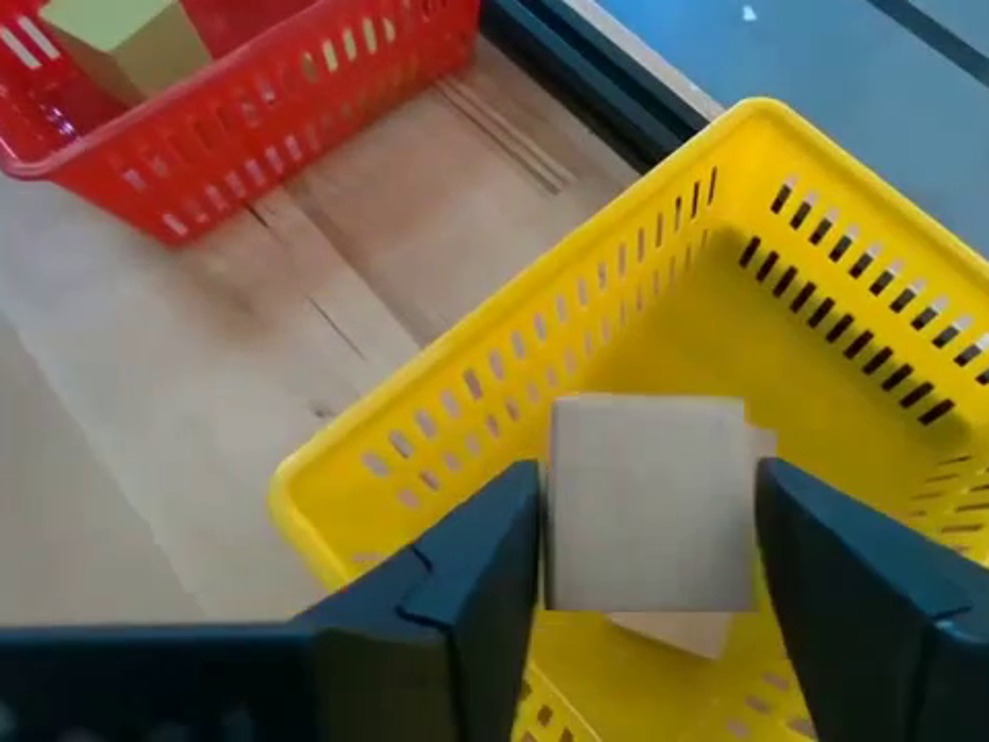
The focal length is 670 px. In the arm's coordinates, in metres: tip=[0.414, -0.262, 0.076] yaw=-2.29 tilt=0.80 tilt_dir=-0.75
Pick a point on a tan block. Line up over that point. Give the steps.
Tan block: pixel (645, 506)
Where the gripper would land: (651, 486)
Error right in the picture ≈ -0.003 m
Error up in the picture ≈ -0.005 m
Picture right, in the arm's axes = (cos(yaw), sin(yaw)) = (cos(-2.29), sin(-2.29)) = (-0.659, -0.752)
Picture up, in the arm's axes = (-sin(yaw), cos(yaw)) = (0.752, -0.659)
Move = error right * picture right + error up * picture up = -0.003 * (-0.659, -0.752) + (-0.005) * (0.752, -0.659) = (-0.002, 0.006) m
Goal = tip + move = (0.414, -0.262) + (-0.002, 0.006) = (0.412, -0.256) m
Length of the move = sqrt((-0.002)^2 + 0.006^2) = 0.006 m
Lined up before the move (within 0.02 m)? 0.006 < 0.02, so yes
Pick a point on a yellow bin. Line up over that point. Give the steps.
Yellow bin: pixel (889, 339)
Where the gripper would land: (651, 486)
Error right in the picture ≈ 0.074 m
Error up in the picture ≈ 0.058 m
Picture right, in the arm's axes = (cos(yaw), sin(yaw)) = (cos(-2.29), sin(-2.29)) = (-0.659, -0.752)
Picture up, in the arm's axes = (-sin(yaw), cos(yaw)) = (0.752, -0.659)
Move = error right * picture right + error up * picture up = 0.074 * (-0.659, -0.752) + 0.058 * (0.752, -0.659) = (-0.005, -0.094) m
Goal = tip + move = (0.414, -0.262) + (-0.005, -0.094) = (0.409, -0.356) m
Length of the move = sqrt((-0.005)^2 + (-0.094)^2) = 0.094 m
Lined up before the move (within 0.02 m)? 0.094 >= 0.02, so no
